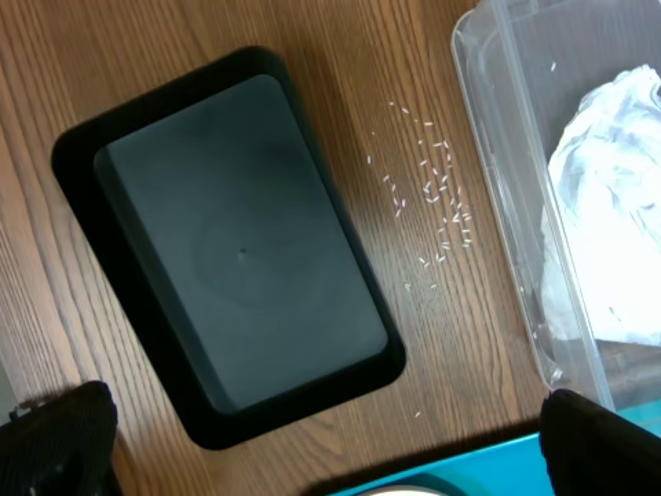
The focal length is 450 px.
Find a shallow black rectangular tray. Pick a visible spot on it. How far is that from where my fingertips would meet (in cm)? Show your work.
Where the fingertips would meet: pixel (326, 407), depth ≈ 9.5 cm
Shallow black rectangular tray: pixel (226, 418), depth ≈ 39.2 cm
Ahead = object depth - fingertip depth = 39.2 - 9.5 = 29.7 cm
Right of the fingertips ≈ -9.1 cm
Down from the fingertips ≈ 11.4 cm
Straight-line distance = √(ahead² + right² + down²) = √(29.7² + (-9.1)² + 11.4²) = 33.1 cm
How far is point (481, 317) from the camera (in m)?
0.379
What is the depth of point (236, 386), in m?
0.389
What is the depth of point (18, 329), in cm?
38.6
